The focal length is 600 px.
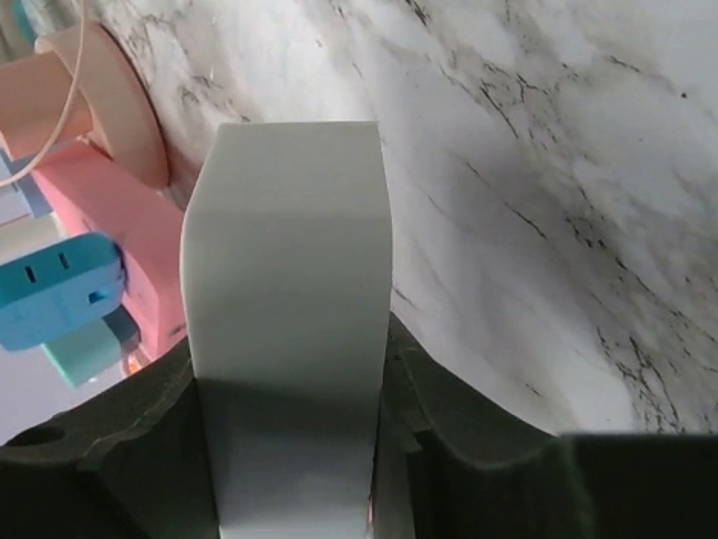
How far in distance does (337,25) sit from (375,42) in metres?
0.01

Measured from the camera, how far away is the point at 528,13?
11.3 cm

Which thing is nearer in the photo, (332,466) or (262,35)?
(332,466)

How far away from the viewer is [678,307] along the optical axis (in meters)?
0.12

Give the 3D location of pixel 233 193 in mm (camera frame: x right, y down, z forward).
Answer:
(-19, -11, 89)

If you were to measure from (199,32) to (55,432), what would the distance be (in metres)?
0.19

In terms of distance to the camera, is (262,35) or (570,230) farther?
(262,35)

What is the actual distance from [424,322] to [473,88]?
0.09m

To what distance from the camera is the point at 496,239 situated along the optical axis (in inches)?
5.96

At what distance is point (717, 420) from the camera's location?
4.98 inches

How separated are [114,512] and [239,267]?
0.120ft

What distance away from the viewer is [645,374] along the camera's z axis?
0.14 meters

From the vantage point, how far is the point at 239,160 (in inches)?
3.94

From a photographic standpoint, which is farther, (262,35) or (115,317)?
(115,317)

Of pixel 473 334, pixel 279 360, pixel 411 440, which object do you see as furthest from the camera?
pixel 473 334

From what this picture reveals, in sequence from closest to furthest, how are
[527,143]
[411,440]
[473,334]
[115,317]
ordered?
[411,440]
[527,143]
[473,334]
[115,317]

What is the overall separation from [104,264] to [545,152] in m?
0.18

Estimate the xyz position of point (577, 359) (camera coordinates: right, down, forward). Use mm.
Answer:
(53, 22, 150)

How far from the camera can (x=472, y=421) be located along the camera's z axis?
81mm

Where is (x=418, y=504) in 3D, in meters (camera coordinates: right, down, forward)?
(0.007, 0.026, 0.068)

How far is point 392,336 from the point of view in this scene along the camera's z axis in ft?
0.40

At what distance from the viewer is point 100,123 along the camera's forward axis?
0.29 metres

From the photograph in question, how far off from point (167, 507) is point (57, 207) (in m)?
0.27
